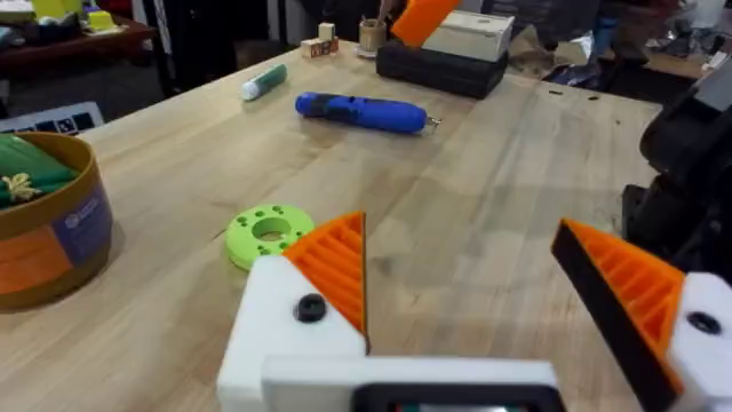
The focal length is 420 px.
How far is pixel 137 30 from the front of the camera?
1406 millimetres

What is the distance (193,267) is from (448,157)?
1.211ft

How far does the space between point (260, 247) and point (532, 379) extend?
321 mm

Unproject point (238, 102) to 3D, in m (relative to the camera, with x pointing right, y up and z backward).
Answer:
(-0.211, 0.183, -0.707)

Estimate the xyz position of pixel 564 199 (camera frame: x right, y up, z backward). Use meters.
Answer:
(0.251, 0.013, -0.519)

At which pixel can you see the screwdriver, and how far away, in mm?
[360, 111], 629 mm

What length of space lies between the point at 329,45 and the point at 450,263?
706mm

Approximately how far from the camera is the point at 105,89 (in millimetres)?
2932

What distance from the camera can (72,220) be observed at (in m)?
0.33

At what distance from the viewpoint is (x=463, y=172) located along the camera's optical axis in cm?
55.9

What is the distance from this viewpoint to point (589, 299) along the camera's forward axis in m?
0.17

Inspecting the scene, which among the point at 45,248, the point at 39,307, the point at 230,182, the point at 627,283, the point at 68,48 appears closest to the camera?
the point at 627,283

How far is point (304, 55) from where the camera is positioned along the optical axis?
933 mm

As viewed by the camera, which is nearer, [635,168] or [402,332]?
[402,332]

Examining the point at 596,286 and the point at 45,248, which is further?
the point at 45,248

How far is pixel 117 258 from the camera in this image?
39.5 cm

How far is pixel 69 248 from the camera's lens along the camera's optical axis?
1.102 feet

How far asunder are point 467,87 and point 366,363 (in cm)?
74.2
